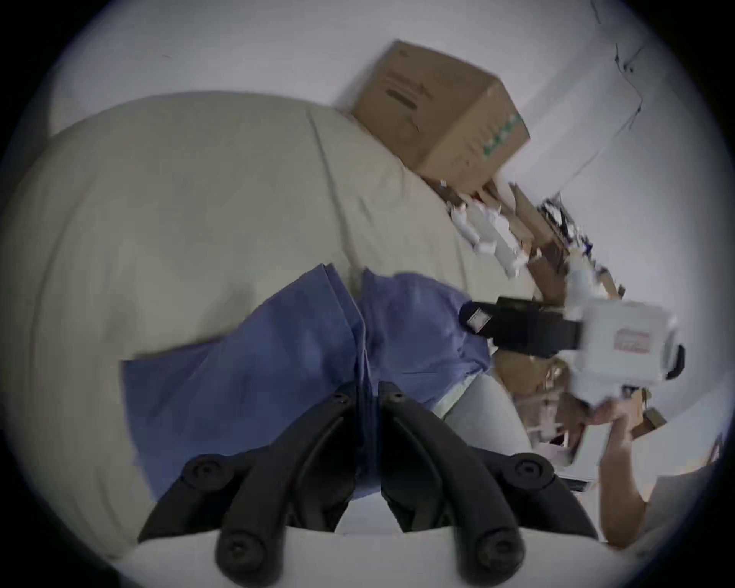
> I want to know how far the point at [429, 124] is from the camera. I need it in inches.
22.7 inches
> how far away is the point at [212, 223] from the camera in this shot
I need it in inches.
8.2 inches
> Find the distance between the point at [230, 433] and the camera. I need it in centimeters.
11.6 centimeters
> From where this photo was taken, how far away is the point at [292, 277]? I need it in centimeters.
23.1 centimeters
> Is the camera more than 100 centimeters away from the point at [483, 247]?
No
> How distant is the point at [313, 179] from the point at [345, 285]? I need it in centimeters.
22.5 centimeters
